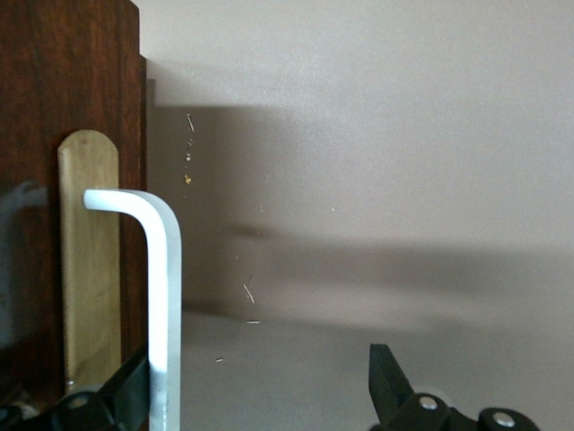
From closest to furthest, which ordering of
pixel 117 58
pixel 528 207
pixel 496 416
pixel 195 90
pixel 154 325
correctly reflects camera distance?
1. pixel 496 416
2. pixel 154 325
3. pixel 117 58
4. pixel 528 207
5. pixel 195 90

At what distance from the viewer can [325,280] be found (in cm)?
26.7

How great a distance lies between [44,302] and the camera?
0.127m

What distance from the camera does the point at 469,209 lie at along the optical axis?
0.796 ft

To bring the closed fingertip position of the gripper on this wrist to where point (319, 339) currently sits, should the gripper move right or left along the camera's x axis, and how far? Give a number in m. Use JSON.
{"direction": "right", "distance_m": 0.034}

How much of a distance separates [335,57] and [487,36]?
10.0 centimetres

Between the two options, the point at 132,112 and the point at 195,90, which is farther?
the point at 195,90

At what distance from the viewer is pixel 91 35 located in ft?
0.472

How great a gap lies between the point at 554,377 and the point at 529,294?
6.2 cm

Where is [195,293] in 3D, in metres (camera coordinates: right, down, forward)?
(-0.078, 0.061, 0.287)

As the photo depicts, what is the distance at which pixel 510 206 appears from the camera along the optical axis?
0.779 ft

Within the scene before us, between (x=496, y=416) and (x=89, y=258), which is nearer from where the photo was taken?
(x=496, y=416)

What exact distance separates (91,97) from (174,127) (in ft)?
0.432

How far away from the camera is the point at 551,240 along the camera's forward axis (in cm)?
23.5

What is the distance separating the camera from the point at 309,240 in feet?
0.869

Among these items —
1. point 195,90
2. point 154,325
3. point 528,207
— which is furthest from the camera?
point 195,90

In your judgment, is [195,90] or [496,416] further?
[195,90]

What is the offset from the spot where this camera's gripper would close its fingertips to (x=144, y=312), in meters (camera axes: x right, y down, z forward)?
(-0.067, -0.013, 0.020)

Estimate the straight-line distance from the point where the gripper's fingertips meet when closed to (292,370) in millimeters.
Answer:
131

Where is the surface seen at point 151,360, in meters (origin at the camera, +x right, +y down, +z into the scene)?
(-0.053, 0.054, 0.133)

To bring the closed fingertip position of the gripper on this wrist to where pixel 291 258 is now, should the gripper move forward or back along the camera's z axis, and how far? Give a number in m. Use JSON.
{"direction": "forward", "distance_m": 0.105}

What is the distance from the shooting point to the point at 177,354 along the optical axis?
0.133 meters

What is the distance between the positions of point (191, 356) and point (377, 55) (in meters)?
0.279

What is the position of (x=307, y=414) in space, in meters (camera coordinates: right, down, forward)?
(0.014, 0.159, 0.282)

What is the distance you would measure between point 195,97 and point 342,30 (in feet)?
0.391

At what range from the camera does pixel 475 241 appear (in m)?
0.244

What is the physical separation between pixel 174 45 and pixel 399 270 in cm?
24.2
